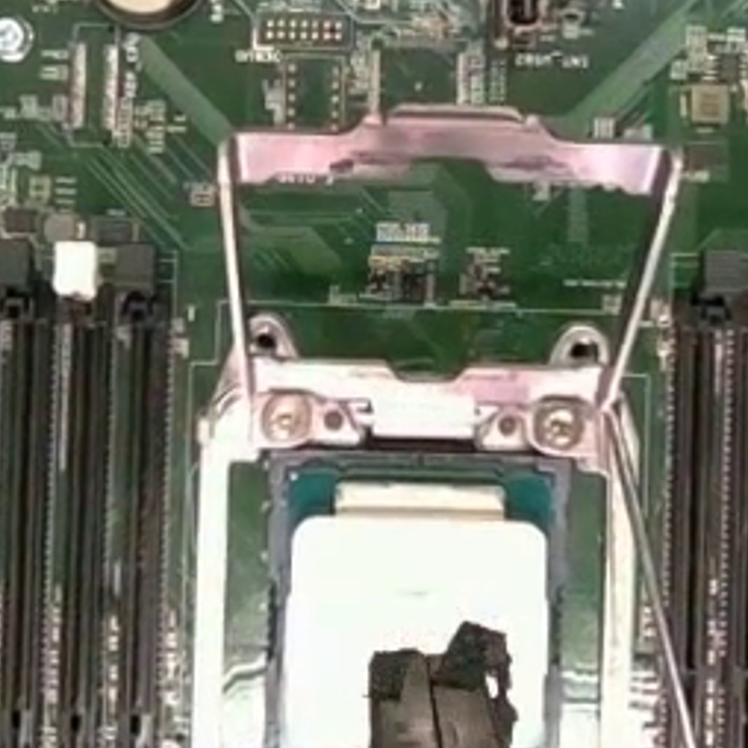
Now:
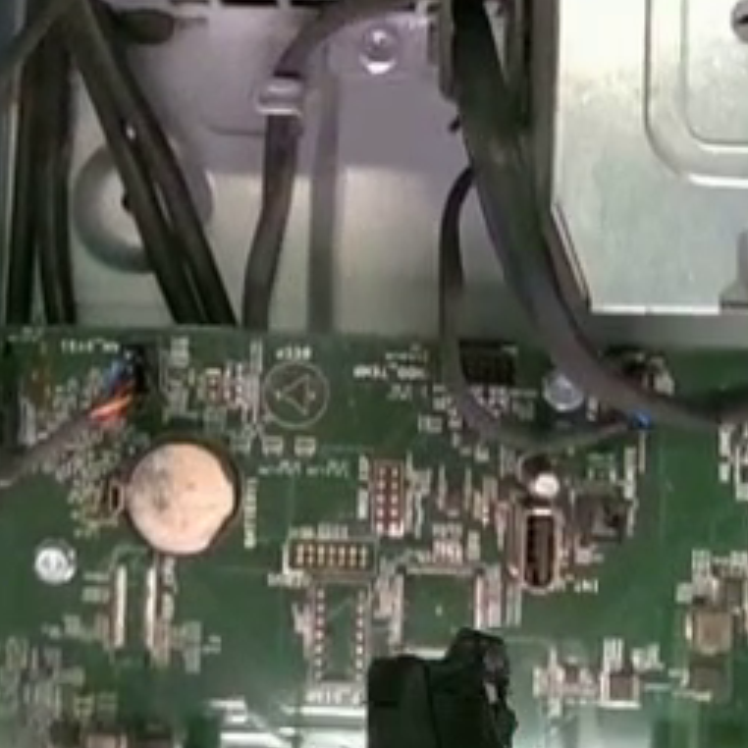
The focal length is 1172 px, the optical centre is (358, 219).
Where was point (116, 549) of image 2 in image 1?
[75, 25]
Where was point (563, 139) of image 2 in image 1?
out of view
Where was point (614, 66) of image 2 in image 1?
out of view
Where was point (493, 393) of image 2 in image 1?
out of view
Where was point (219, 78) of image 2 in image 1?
out of view
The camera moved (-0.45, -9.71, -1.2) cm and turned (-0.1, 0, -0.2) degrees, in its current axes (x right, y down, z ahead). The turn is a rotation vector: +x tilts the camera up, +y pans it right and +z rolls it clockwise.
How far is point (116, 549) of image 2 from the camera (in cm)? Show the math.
Same point in image 1: (75, 25)
Lens distortion: small
With the camera's turn undone = (75, 25) rotated by (0.1, 0, 0.2) degrees = (76, 22)
Shift in y = 22 − 549 = -527 px
Pixels from centre = 22 − 219 = -197 px
Depth = (focal length × move down − pixels from centre × move ahead) ÷ shift = (1172 × (-9.71) − (-197) × (-1.2)) ÷ (-527) = (-11380.12 − 236.4) ÷ (-527) = -11616.52 ÷ (-527) = 22.0 cm
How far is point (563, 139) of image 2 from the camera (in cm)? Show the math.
Same point in image 1: out of view, so can't triangulate
Depth by eye ≈ 14.0 cm
